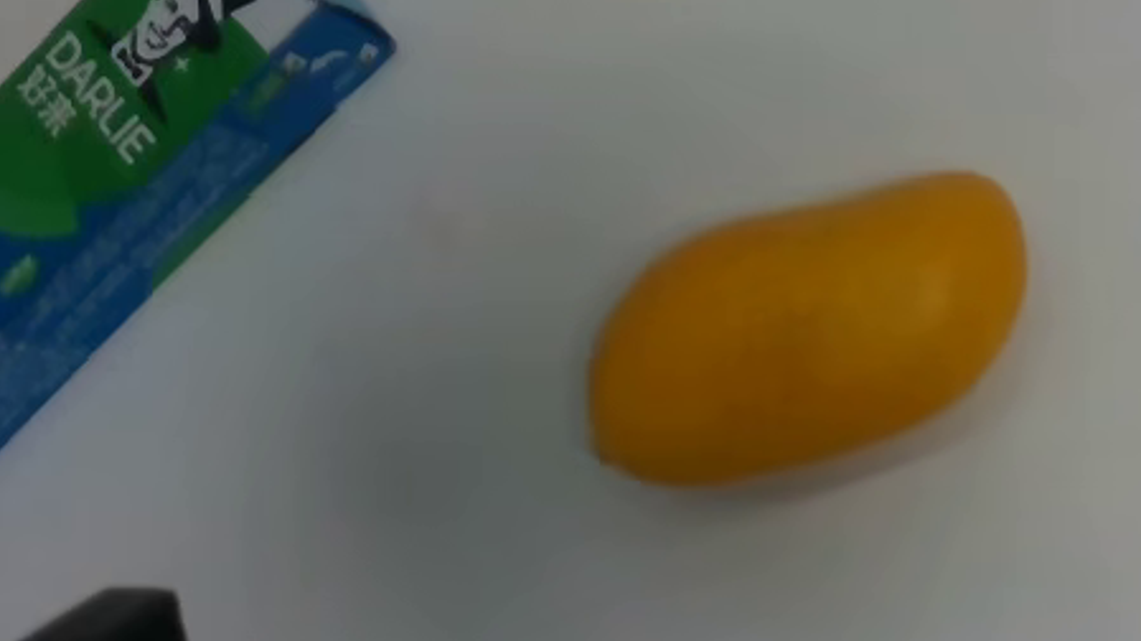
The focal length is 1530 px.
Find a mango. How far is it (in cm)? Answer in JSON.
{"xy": [809, 324], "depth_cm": 36.1}
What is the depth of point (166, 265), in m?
0.469
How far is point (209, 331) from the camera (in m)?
0.469
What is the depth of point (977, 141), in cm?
41.3
